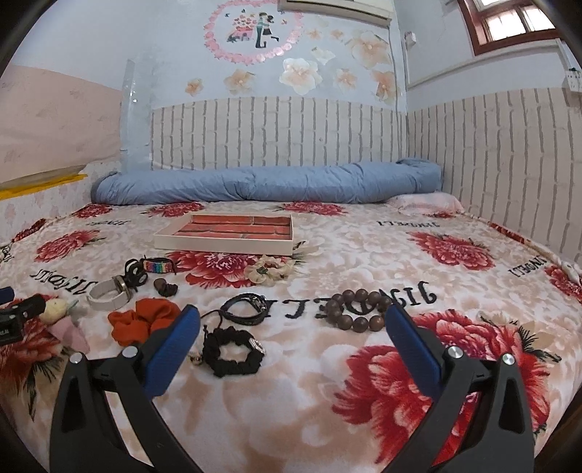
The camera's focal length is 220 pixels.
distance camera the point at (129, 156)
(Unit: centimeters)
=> 124 cm
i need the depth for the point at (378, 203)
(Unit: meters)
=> 1.09 m
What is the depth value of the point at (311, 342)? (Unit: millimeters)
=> 232 mm
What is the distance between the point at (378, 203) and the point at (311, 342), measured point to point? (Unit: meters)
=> 1.00 m
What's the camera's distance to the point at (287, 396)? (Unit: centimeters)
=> 16 cm
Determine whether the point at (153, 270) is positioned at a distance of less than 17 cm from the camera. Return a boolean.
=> false
